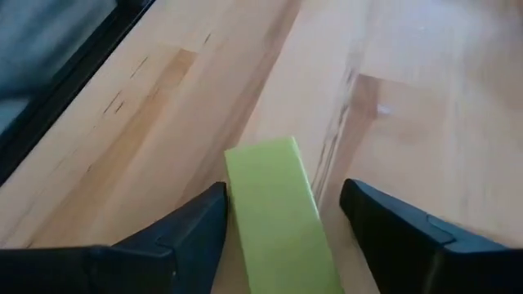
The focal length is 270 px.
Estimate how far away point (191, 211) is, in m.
0.08
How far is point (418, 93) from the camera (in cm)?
11.7
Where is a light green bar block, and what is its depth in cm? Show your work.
Location: (278, 213)
Endpoints: (238, 232), (317, 214)
Size in the image = √((317 − 238)² + (232 − 214)²) = 81 px
Real size ≈ 2.6 cm
Depth = focal length × real size ÷ size in the image = 270 × 2.6 ÷ 81 = 8.7 cm
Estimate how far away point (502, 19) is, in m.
0.13
